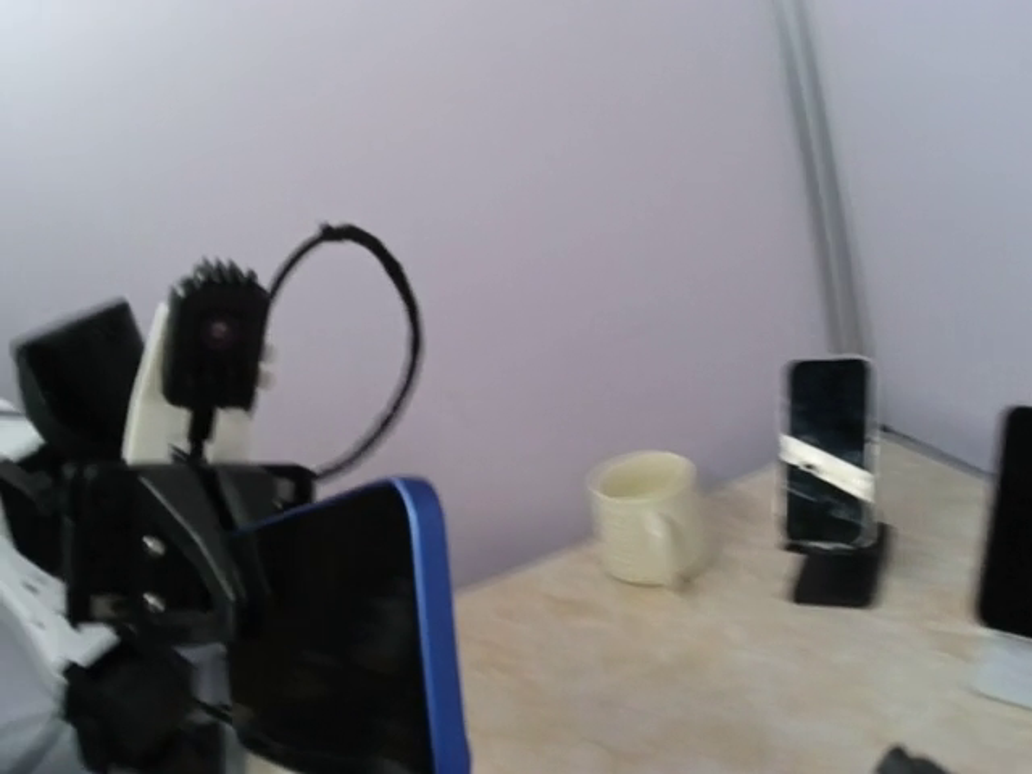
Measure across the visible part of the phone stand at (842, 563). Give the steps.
Real size ≈ 6.6 cm
Edge pixels: (803, 561), (882, 566)
Apparent size = √((882 - 803)² + (566 - 561)²) = 79 px
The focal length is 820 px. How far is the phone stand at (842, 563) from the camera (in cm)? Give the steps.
Depth = focal length · real size / apparent size = 820 · 6.6 / 79 = 68.5 cm
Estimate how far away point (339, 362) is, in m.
0.736
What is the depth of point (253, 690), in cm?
22.8
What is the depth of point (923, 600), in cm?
58.1
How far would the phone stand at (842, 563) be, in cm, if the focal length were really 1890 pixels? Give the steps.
Depth = focal length · real size / apparent size = 1890 · 6.6 / 79 = 157.9 cm
